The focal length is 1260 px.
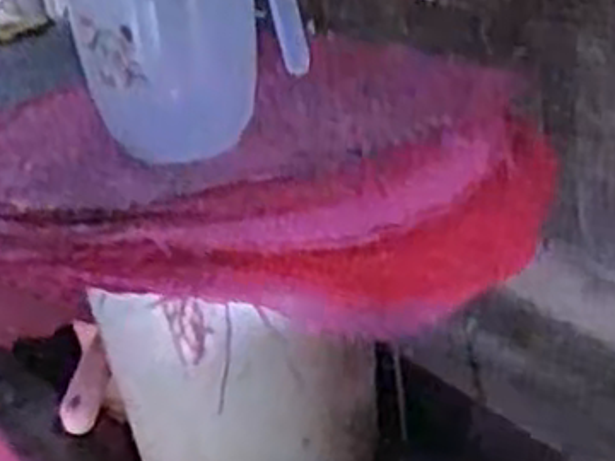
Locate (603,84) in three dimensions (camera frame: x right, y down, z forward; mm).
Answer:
(291, -143, 1244)

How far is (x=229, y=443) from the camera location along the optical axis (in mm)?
915

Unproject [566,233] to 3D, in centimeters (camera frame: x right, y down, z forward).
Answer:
(27.4, 0.3, 133.0)

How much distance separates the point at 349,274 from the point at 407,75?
0.250 meters

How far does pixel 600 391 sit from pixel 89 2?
0.642m

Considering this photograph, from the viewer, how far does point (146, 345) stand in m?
0.879

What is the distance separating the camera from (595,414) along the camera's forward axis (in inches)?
47.85

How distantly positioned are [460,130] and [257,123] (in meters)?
0.161

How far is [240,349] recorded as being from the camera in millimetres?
846

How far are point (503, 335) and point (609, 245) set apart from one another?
145mm

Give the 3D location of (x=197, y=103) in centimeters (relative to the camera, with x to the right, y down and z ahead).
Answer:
(-7.4, -8.6, 86.8)

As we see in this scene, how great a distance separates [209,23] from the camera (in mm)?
862

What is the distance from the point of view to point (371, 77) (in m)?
0.951

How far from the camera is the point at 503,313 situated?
1323mm

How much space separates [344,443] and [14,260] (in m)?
0.309

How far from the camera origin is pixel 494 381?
1.327 m

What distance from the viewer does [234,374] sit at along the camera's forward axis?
86.1cm
